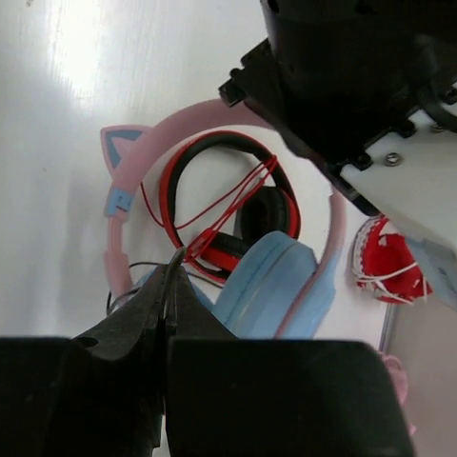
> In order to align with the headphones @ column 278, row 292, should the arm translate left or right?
Looks like right.
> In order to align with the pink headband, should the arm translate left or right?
Looks like right.
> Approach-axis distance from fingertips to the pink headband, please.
6.7 inches more.
